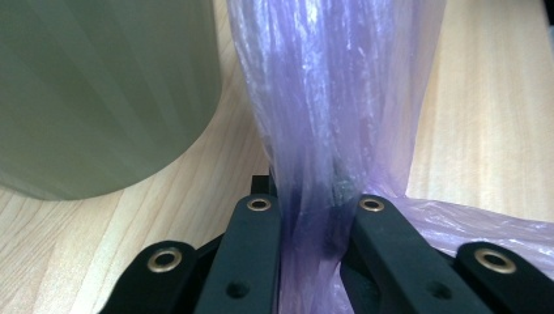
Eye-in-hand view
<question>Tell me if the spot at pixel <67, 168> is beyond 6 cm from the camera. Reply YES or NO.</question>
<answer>YES</answer>
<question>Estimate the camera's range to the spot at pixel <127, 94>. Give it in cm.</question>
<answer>11.6 cm</answer>
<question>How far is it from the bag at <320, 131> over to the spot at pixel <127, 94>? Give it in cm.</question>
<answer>8.1 cm</answer>
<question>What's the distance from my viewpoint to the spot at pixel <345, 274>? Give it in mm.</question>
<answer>77 mm</answer>
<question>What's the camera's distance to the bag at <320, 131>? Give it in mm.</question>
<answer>90 mm</answer>
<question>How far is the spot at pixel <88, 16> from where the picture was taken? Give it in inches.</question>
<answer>3.4 in</answer>
